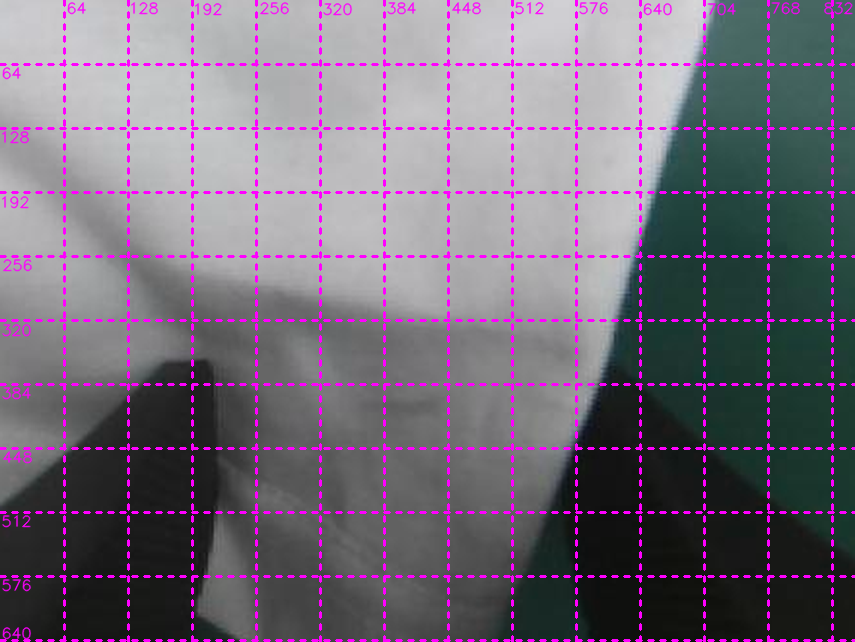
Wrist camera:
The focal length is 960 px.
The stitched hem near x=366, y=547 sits 12 centimetres from the camera.
